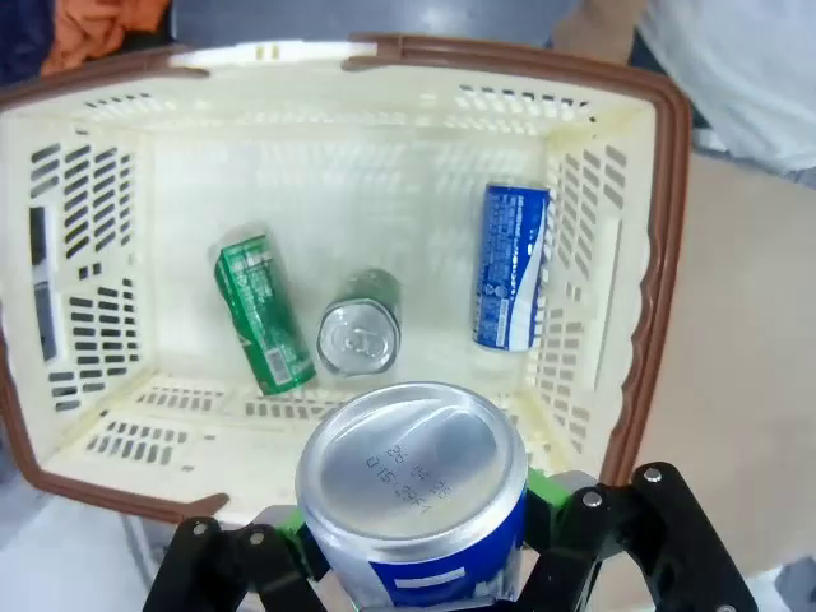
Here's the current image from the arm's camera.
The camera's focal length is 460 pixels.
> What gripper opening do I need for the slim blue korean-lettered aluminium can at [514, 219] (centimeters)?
4.7 centimetres
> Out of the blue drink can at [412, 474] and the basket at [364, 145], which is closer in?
the blue drink can
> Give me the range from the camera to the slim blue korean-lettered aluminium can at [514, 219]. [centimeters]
33.9 centimetres
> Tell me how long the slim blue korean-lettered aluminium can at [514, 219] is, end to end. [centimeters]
12.5 centimetres
